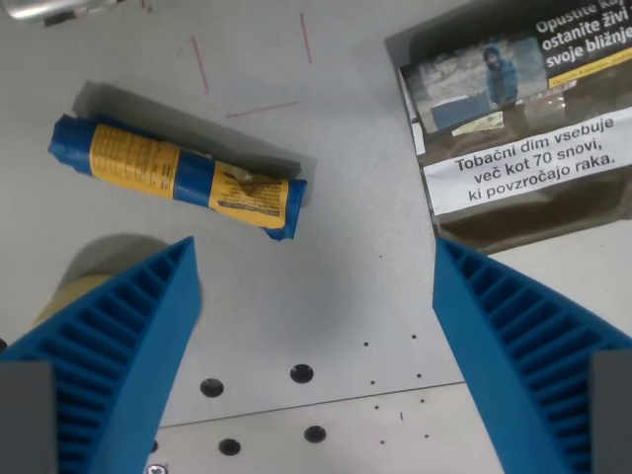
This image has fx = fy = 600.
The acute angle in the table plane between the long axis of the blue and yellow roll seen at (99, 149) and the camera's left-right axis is 18°.
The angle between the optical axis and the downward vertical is 25°.
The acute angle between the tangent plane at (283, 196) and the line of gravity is 58°.
